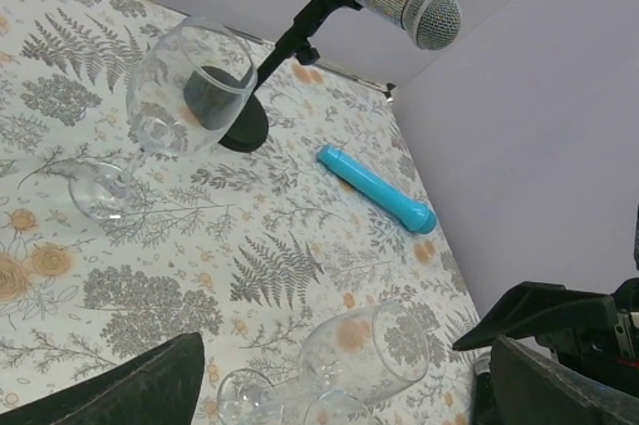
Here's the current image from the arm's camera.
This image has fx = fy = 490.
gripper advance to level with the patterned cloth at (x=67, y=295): 17 centimeters.
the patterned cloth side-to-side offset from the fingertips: 23 centimeters to the left.
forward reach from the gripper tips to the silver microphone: 38 centimeters.
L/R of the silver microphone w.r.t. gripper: Right.
